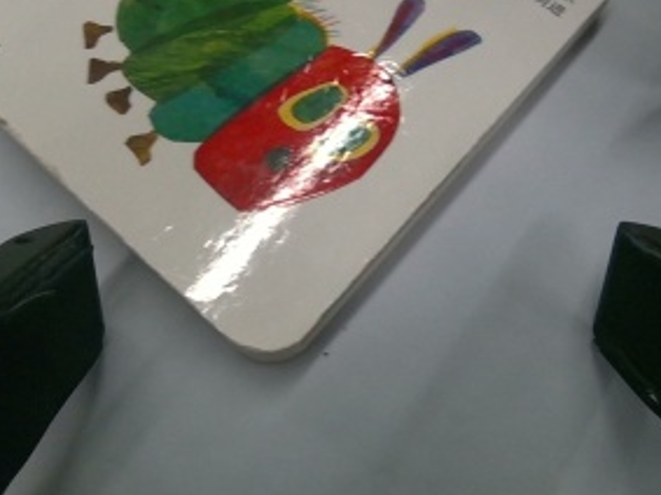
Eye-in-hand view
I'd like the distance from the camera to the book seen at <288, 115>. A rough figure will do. About 9 centimetres.
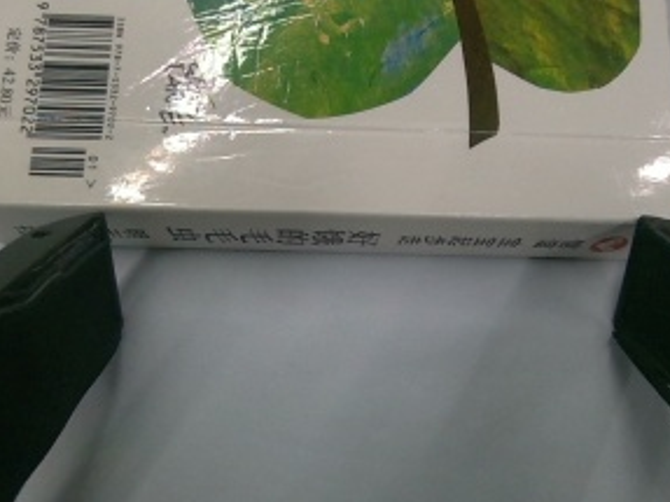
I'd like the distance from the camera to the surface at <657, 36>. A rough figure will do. About 9 centimetres.
